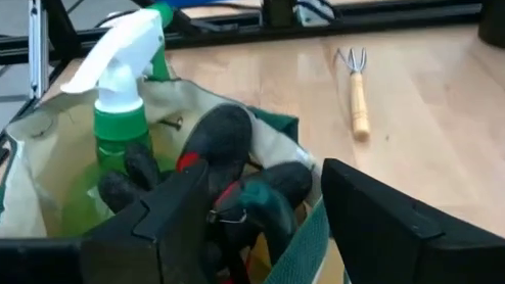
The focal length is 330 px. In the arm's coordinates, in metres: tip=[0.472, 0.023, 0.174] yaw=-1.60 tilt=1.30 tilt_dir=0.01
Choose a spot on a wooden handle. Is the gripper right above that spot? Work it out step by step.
Wooden handle: pixel (358, 101)
Going straight down, the gripper lands at: (271, 226)
Gap right in the picture ≈ 0.110 m
Gap up in the picture ≈ 0.235 m
Picture right, in the arm's axes = (cos(yaw), sin(yaw)) = (cos(-1.60), sin(-1.60)) = (-0.029, -1.000)
Picture up, in the arm's axes = (-sin(yaw), cos(yaw)) = (1.000, -0.029)
Move = gap right × picture right + gap up × picture up = 0.110 × (-0.029, -1.000) + 0.235 × (1.000, -0.029) = (0.232, -0.117) m
New position = tip + move = (0.472, 0.023) + (0.232, -0.117) = (0.704, -0.094) m
Length of the move = √(0.232² + (-0.117)²) = 0.260 m
Lined up (within 0.02 m)? 0.260 ≥ 0.02, so no
